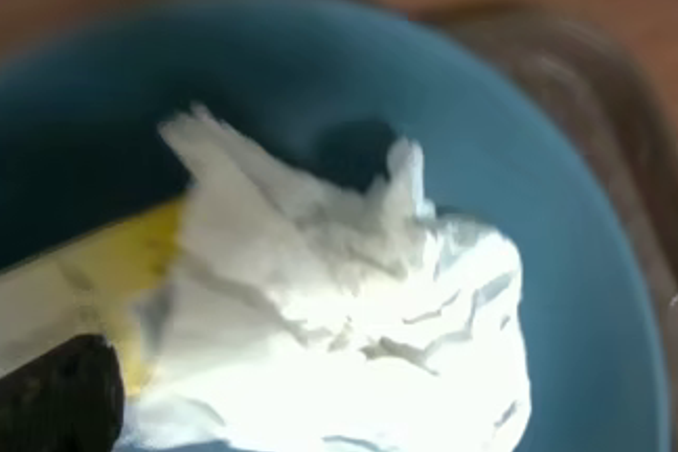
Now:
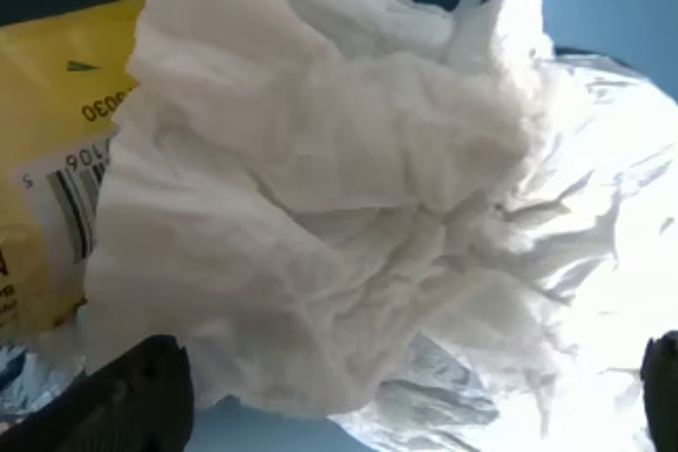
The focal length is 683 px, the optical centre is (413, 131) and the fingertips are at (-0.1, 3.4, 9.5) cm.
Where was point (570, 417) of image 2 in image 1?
out of view
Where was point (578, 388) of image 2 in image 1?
[455, 436]
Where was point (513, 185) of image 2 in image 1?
[407, 300]
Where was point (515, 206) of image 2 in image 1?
[411, 315]
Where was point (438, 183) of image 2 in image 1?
[357, 300]
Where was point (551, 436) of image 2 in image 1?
out of view
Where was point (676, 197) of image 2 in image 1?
[512, 305]
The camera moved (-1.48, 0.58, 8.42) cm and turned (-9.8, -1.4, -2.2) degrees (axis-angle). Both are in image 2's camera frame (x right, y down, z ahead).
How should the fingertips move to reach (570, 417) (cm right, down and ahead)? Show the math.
Same point in image 1: out of view, so can't triangulate
Depth ~ 11.9 cm
Right of the camera = (x - centre x) * depth / focal length = (570 - 413) * 11.9 / 683 = 2.7 cm
Down from the camera = (y - centre y) * depth / focal length = (417 - 131) * 11.9 / 683 = 5.0 cm
Offset = (right, down, depth) - fingertips = (2.7, 5.0, 11.9) - (-0.1, 3.4, 9.5) = (2.8, 1.6, 2.4) cm
Between the fingers? no
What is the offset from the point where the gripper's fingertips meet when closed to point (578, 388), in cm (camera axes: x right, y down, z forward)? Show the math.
Same point in image 1: (455, 436)
Lens distortion: small
Corrected for the turn = (455, 436) rotated by (9.8, 1.4, 2.2) degrees = (460, 307)
Shift in x = 460 - 578 = -118 px
Pixels from centre = 460 - 413 = 47 px
Depth = (focal length * move right - pixels from centre * move ahead) / shift = (683 * (-1.48) - 47 * 8.42) / (-118) = (-1010.84 - 395.74) / (-118) = -1406.58 / (-118) = 11.9 cm
Right of the camera = (x - centre x) * depth / focal length = (578 - 413) * 11.9 / 683 = 2.9 cm
Down from the camera = (y - centre y) * depth / focal length = (388 - 131) * 11.9 / 683 = 4.5 cm
Offset = (right, down, depth) - fingertips = (2.9, 4.5, 11.9) - (-0.1, 3.4, 9.5) = (3.0, 1.1, 2.4) cm
Between the fingers? no
